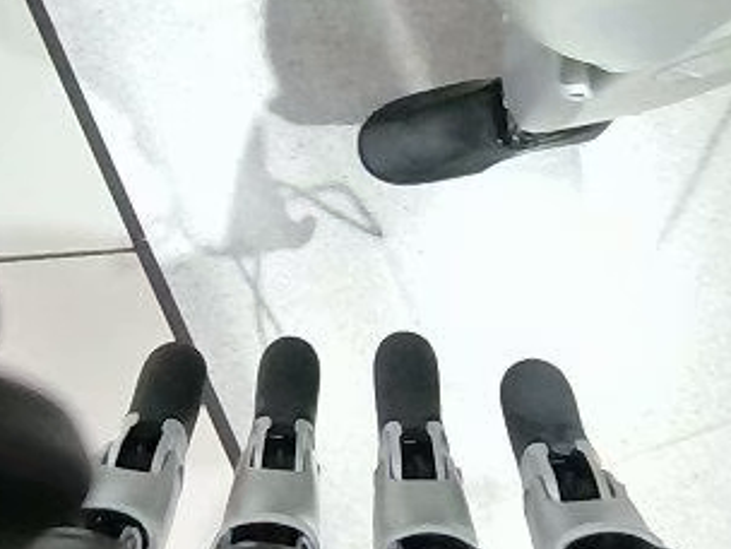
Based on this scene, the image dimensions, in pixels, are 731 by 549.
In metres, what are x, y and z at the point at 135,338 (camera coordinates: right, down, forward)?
(-0.145, 0.039, 0.434)

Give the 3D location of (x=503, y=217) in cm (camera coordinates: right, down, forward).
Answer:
(10.0, -4.1, 55.6)

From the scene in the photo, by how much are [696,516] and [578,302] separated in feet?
0.60

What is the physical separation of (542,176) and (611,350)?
0.14 m

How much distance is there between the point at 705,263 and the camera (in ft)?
1.80

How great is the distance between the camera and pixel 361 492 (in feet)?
1.84

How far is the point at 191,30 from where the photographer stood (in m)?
0.56

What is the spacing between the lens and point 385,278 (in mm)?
560

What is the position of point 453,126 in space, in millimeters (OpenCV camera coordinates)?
(58, -100, 521)

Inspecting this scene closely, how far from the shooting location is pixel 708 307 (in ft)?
1.80

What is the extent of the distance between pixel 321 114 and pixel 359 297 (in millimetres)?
141

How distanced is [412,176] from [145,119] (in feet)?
0.70

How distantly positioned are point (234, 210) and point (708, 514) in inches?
16.79

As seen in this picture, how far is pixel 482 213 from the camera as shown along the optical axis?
0.56m

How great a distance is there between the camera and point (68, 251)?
404 millimetres

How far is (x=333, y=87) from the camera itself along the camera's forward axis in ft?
1.84

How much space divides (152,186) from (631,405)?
404 millimetres

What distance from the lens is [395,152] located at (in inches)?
20.98

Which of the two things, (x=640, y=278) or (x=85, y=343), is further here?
(x=640, y=278)
